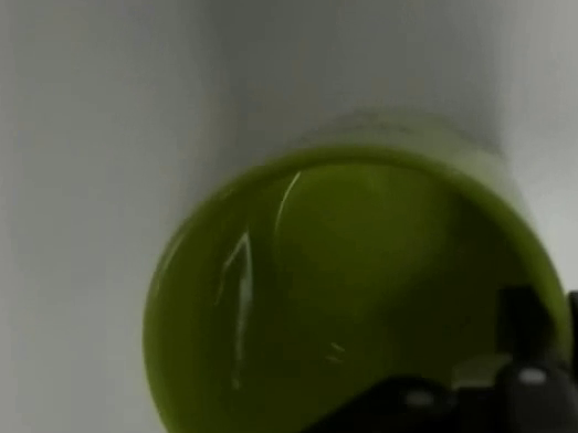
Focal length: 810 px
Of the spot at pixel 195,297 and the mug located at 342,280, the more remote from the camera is the mug located at 342,280.
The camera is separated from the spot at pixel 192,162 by 0.261 meters.
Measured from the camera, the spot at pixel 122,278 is 0.272 meters away.
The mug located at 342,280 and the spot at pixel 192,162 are 0.062 meters apart.
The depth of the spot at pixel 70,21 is 0.256 meters.
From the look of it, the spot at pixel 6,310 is 0.280 meters from the camera.
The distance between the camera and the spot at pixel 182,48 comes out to 0.253 meters.
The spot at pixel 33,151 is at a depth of 0.266 meters.
